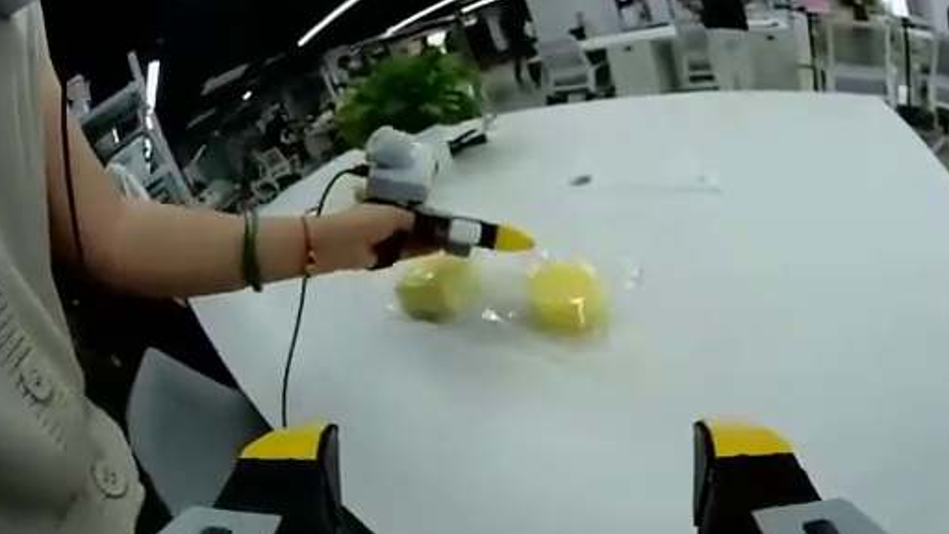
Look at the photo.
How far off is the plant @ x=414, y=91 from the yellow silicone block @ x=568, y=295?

682 millimeters

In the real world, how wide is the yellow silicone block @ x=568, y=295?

73 millimeters

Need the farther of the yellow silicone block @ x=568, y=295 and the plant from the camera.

The plant

